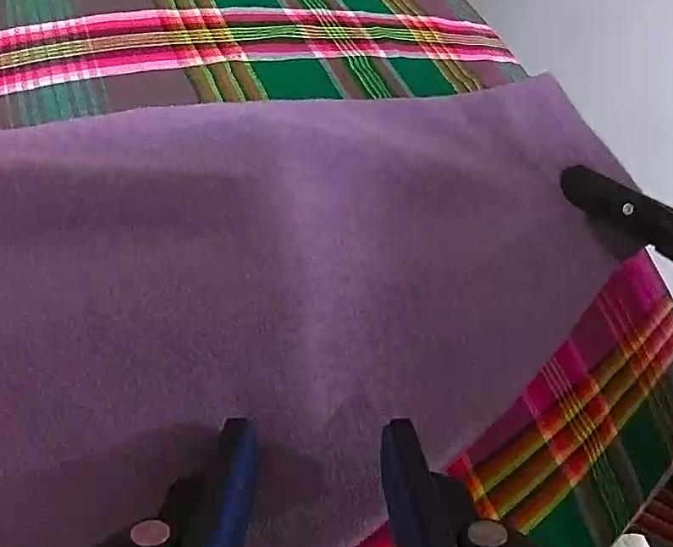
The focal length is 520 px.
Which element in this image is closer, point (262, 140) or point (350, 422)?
point (350, 422)

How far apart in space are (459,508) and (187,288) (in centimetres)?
9.4

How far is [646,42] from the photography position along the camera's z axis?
2.762ft

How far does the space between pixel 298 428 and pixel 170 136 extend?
0.329 ft

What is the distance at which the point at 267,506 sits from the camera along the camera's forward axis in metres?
0.13

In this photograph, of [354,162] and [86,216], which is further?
[354,162]

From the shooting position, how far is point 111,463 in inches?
4.46

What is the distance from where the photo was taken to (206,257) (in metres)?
0.15

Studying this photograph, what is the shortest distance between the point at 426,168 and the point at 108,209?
0.414ft

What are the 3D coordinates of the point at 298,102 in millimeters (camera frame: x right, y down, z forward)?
(-15, -67, 197)

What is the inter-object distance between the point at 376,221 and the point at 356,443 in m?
0.08

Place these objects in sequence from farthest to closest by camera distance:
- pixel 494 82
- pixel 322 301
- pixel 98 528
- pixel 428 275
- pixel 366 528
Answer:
pixel 494 82 > pixel 428 275 > pixel 322 301 > pixel 366 528 > pixel 98 528

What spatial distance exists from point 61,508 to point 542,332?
18.6cm

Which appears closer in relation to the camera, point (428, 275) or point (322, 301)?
point (322, 301)

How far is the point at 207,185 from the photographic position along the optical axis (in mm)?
159

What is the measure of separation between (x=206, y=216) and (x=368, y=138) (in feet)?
0.26

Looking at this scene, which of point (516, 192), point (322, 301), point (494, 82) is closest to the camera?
point (322, 301)

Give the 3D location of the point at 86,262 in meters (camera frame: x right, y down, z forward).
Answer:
(-0.069, -0.004, 0.134)

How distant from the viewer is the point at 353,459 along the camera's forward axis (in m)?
0.14

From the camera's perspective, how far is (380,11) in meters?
0.29

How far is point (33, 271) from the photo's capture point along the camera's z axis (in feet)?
0.41

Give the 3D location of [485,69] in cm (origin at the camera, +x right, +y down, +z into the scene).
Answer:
(9.4, -12.9, 30.3)

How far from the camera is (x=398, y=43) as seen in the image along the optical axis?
27.4cm
